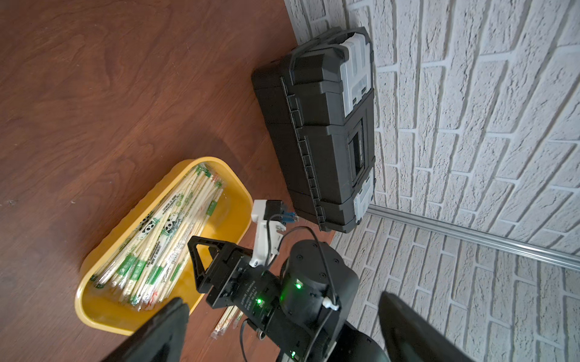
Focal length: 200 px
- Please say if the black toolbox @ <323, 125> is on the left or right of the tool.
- right
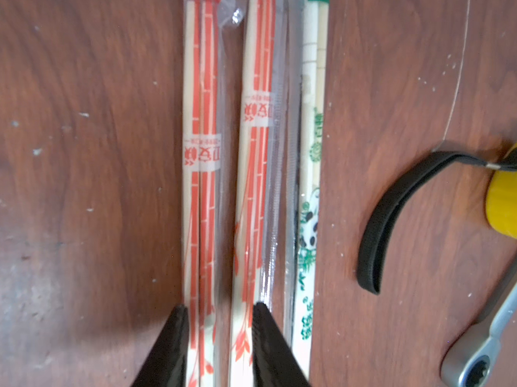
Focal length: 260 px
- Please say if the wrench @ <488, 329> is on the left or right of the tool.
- right
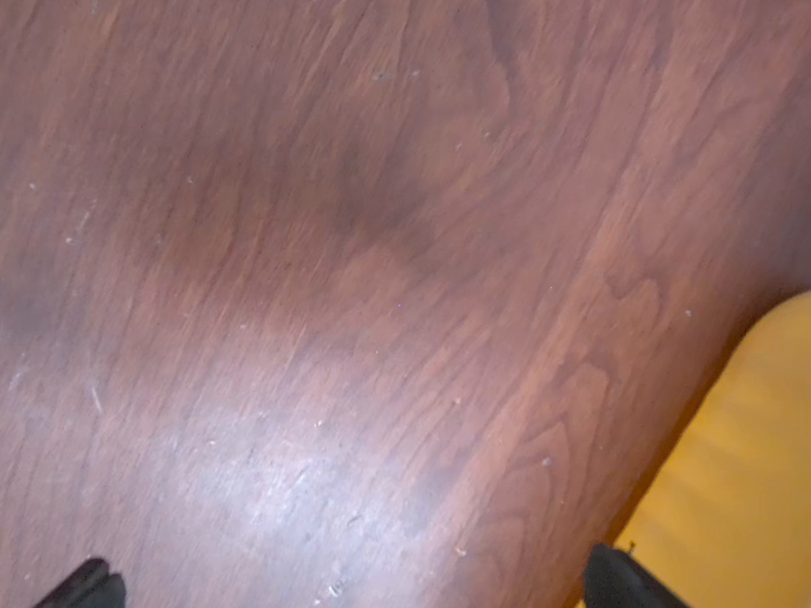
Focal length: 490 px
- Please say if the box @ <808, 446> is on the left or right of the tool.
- right
